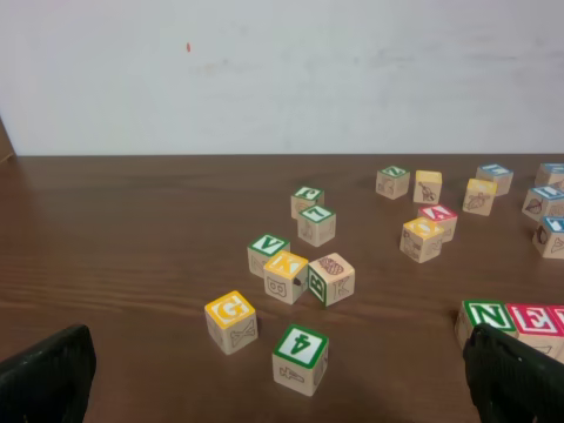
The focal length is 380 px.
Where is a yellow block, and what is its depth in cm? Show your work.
Location: (229, 309)
Edge pixels: (213, 318), (245, 300)
Apparent size = √((245 − 213)² + (318 − 300)²) = 37 px
Real size ≈ 2.9 cm
Distance from the camera = focal length × real size / apparent size = 380 × 2.9 / 37 = 29.8 cm
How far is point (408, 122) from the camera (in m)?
0.580
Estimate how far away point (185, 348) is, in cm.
30.0
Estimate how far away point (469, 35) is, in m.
0.510
